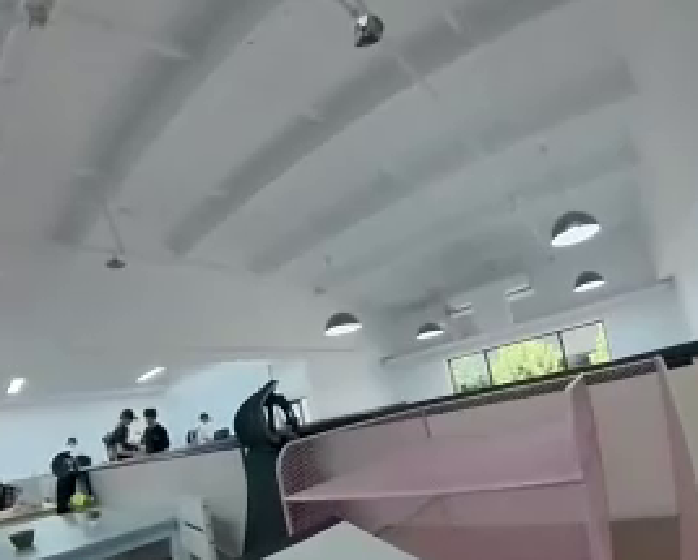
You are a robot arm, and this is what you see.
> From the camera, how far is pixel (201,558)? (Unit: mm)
Along the camera's viewing axis, pixel (201,558) is 1075 millimeters out.
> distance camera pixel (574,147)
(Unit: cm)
The camera is separated from pixel (574,147) by 427.4 centimeters.
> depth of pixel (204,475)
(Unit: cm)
The camera is separated from pixel (204,475) by 127.3 centimeters.
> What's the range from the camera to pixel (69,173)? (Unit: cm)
In this image, the depth of pixel (69,173) is roughly 317.9 centimeters.
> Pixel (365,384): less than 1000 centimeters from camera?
Yes.
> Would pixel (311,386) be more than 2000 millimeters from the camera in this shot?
Yes.
